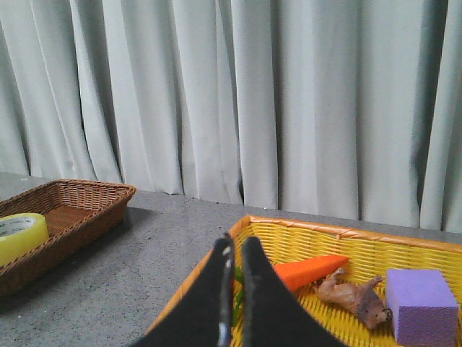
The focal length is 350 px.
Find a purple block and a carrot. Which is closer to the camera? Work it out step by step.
Purple block: pixel (421, 300), depth ≈ 38.1 cm
Carrot: pixel (299, 274), depth ≈ 47.0 cm
Compare the depths: 38.1 < 47.0
Closer to the camera: purple block
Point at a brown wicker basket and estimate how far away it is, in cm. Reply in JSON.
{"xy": [81, 209], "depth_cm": 77.2}
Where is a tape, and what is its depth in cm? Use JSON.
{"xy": [23, 230], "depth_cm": 58.3}
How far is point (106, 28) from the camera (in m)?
0.764
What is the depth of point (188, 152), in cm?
81.6
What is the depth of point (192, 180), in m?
0.831
